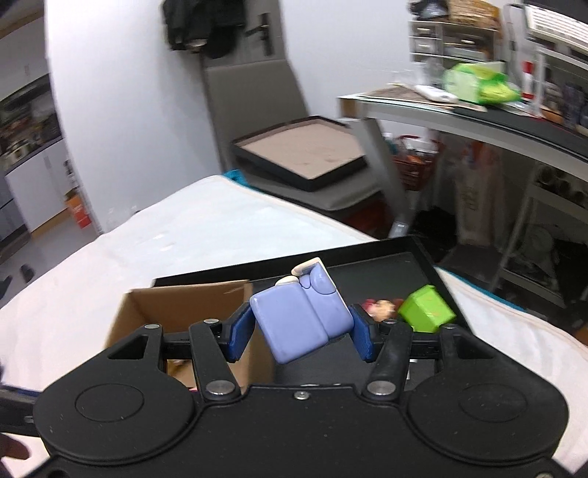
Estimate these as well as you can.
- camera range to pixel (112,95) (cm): 107
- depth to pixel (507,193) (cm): 54
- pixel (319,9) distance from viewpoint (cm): 73
